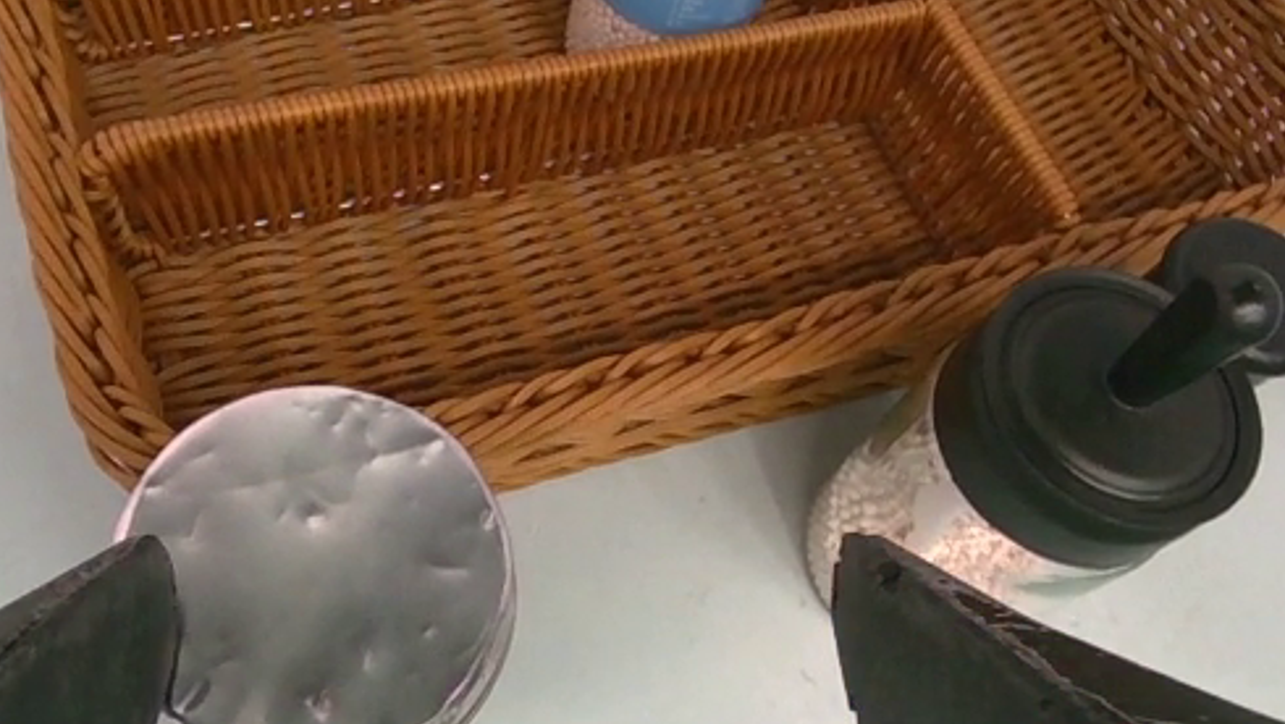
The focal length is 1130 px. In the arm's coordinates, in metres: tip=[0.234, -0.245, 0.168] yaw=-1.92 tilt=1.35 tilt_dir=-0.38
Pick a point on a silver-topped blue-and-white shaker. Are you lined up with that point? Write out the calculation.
Silver-topped blue-and-white shaker: pixel (316, 612)
Spot straight below the gripper: (493, 592)
Error right in the picture ≈ -0.024 m
Error up in the picture ≈ -0.004 m
Picture right, in the arm's axes = (cos(yaw), sin(yaw)) = (cos(-1.92), sin(-1.92)) = (-0.342, -0.940)
Picture up, in the arm's axes = (-sin(yaw), cos(yaw)) = (0.940, -0.342)
Move = error right × picture right + error up × picture up = -0.024 × (-0.342, -0.940) + (-0.004) × (0.940, -0.342) = (0.004, 0.024) m
Target = tip + move = (0.234, -0.245) + (0.004, 0.024) = (0.238, -0.221) m
Length of the move = √(0.004² + 0.024²) = 0.024 m
Lined up (within 0.02 m)? 0.024 ≥ 0.02, so no
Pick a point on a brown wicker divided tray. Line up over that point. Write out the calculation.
Brown wicker divided tray: pixel (709, 363)
Spot straight below the gripper: (493, 592)
Error right in the picture ≈ 0.062 m
Error up in the picture ≈ 0.089 m
Picture right, in the arm's axes = (cos(yaw), sin(yaw)) = (cos(-1.92), sin(-1.92)) = (-0.342, -0.940)
Picture up, in the arm's axes = (-sin(yaw), cos(yaw)) = (0.940, -0.342)
Move = error right × picture right + error up × picture up = 0.062 × (-0.342, -0.940) + 0.089 × (0.940, -0.342) = (0.062, -0.089) m
Target = tip + move = (0.234, -0.245) + (0.062, -0.089) = (0.296, -0.334) m
Length of the move = √(0.062² + (-0.089)²) = 0.108 m
Lined up before moving (within 0.02 m)? 0.108 ≥ 0.02, so no
